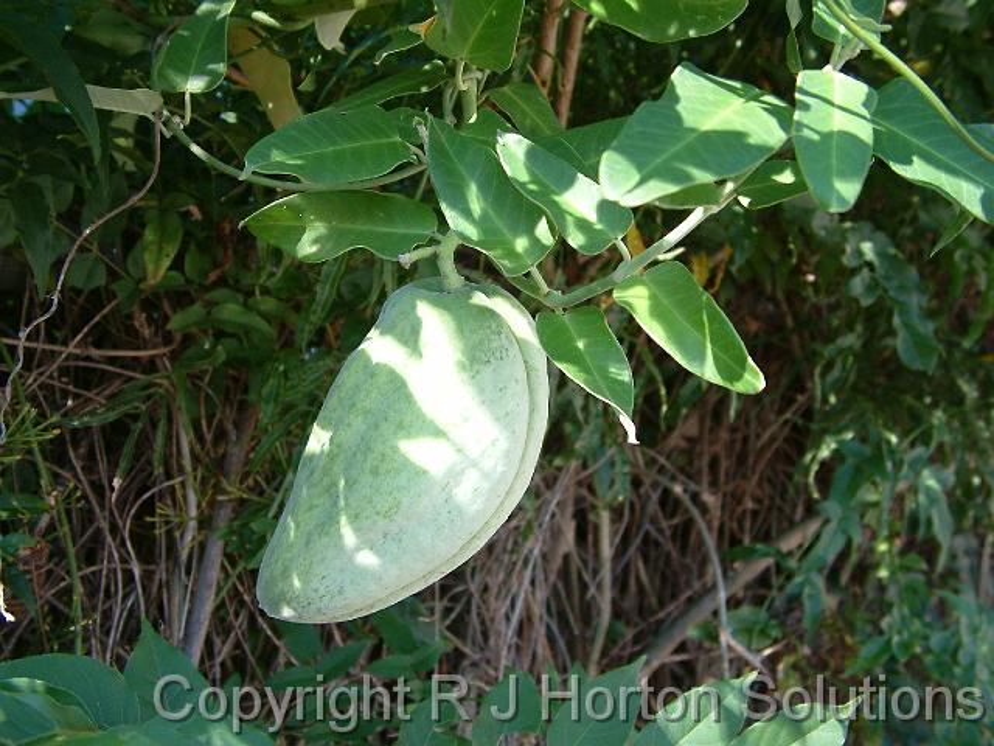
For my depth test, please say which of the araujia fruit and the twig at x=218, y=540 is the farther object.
the twig
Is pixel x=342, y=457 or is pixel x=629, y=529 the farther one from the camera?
pixel x=629, y=529
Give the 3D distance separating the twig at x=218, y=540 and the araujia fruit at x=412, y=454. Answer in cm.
roughly 28.6 cm
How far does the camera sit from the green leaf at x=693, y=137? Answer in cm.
roughly 43.8 cm
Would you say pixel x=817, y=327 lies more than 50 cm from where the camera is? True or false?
true
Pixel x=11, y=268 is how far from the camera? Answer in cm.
roughly 71.3 cm
